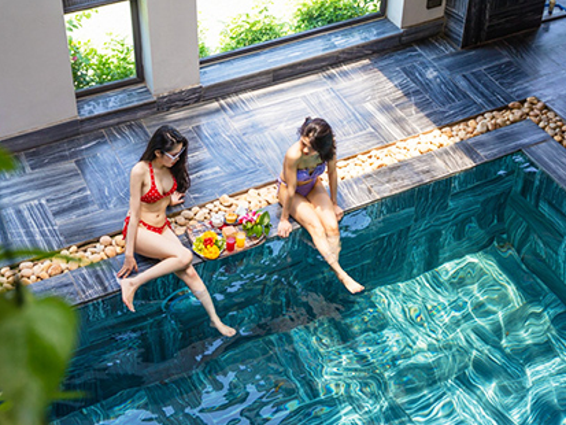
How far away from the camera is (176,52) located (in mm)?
6092

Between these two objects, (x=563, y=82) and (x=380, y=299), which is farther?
(x=563, y=82)

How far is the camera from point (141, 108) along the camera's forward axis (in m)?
6.24

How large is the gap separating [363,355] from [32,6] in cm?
302

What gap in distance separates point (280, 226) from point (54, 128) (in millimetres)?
1840

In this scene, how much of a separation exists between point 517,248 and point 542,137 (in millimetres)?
881

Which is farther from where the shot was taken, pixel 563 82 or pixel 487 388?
pixel 563 82

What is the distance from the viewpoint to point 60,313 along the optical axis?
1.03 feet

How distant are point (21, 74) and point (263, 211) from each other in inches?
73.0

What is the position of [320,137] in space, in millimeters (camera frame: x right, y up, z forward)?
(222, 450, 5111)

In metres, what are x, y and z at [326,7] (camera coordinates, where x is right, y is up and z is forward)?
(0.36, 1.69, 6.95)

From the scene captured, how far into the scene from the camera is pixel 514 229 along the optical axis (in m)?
6.02

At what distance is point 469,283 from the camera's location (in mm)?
5659

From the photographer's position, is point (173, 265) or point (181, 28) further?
point (181, 28)

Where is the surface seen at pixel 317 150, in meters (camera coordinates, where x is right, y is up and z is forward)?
(0.21, 0.38, 5.16)

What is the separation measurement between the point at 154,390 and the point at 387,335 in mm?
1472

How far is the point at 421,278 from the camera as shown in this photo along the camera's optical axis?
5714 mm

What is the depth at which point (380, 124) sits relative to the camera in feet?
20.6

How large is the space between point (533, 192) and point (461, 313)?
1.18 m

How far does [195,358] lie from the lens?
17.0 feet

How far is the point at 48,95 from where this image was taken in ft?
19.0
